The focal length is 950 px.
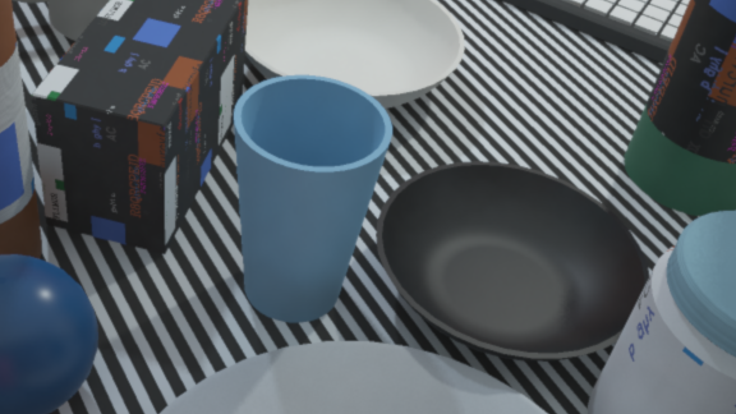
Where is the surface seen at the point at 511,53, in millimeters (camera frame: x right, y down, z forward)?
(98, -105, 659)

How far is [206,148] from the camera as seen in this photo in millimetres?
502

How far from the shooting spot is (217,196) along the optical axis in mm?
507

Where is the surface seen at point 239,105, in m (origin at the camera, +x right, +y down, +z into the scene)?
(-0.054, -0.042, 0.400)

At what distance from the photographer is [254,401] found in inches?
15.58

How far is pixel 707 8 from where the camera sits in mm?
495

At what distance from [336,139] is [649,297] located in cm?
15.5

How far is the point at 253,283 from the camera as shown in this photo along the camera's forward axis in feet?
1.444

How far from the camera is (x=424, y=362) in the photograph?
0.420m

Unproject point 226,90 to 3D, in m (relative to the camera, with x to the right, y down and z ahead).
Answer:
(-0.076, -0.063, 0.517)

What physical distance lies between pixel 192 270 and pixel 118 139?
0.076 metres

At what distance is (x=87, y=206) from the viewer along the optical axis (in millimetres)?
458

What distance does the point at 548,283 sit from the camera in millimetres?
489

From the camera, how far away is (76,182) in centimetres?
44.9
